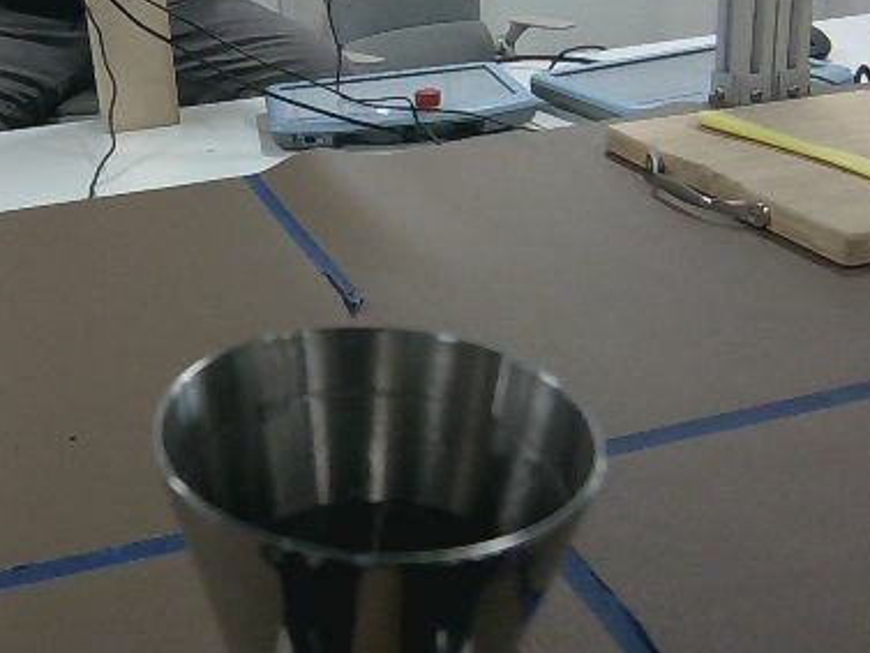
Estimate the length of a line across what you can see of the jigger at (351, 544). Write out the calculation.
Actual size ≈ 5.7 cm
Opposite edges: (190, 544), (568, 544)
Size in the image = 568 - 190 = 378 px
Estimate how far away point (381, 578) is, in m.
0.15
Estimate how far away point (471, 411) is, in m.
0.19
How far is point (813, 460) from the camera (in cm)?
37.5
